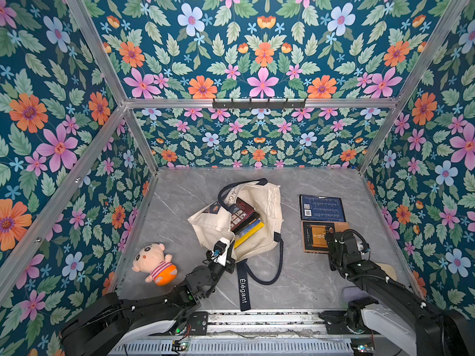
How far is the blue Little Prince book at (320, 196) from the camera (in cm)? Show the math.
Actual size ≈ 20.4 cm
Edges: (300, 194), (341, 198)
Size in pixels = √((341 - 300)² + (198 - 194)²) = 41 px
Focal length ≈ 220 px
Depth = focal length · actual size / size in pixels = 220 · 20.4 / 41 = 109.5 cm
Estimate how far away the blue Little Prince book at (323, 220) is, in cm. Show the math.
Actual size ≈ 20.6 cm
Edges: (300, 219), (346, 221)
Size in pixels = √((346 - 300)² + (221 - 219)²) = 46 px
Depth = focal length · actual size / size in pixels = 220 · 20.6 / 46 = 98.5 cm
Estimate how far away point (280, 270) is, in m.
0.856
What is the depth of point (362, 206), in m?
1.069
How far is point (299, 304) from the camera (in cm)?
79.7
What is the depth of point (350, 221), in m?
1.013
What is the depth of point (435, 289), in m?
0.804
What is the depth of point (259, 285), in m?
0.836
